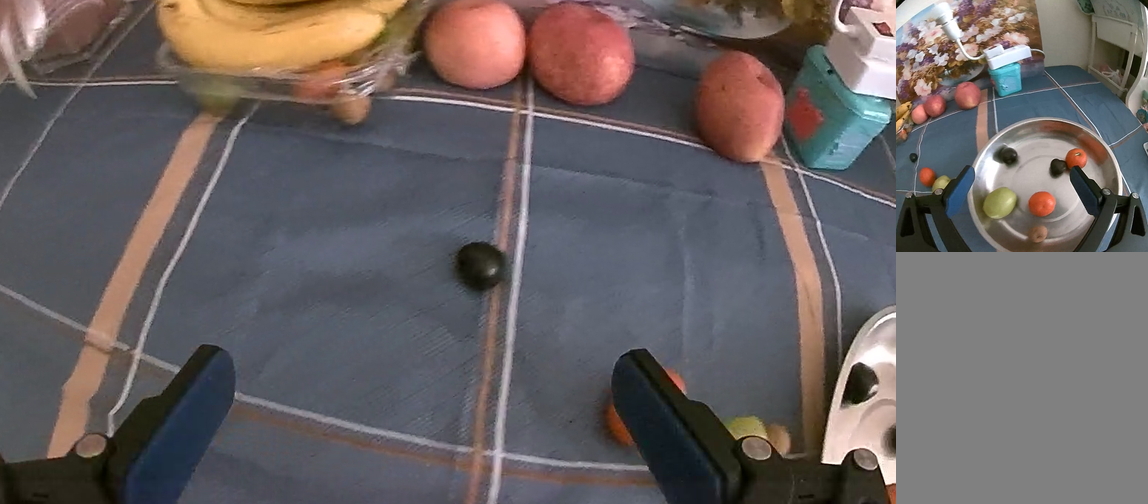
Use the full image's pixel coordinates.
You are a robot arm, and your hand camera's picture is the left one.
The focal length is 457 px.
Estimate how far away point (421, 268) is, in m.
0.244
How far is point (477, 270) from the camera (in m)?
0.230
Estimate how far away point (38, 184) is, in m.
0.289
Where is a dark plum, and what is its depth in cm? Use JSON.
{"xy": [481, 265], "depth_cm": 22.9}
